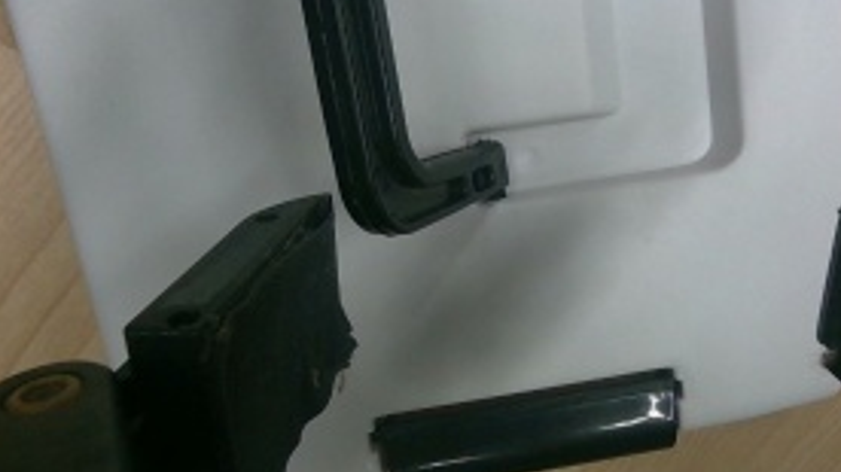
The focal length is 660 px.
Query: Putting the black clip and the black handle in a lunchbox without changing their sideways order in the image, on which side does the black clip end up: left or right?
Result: right
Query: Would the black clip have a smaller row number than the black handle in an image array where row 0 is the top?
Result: no
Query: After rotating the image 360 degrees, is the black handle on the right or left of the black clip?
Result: left
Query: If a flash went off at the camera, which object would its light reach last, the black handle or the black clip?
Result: the black clip
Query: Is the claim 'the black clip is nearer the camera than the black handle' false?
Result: yes
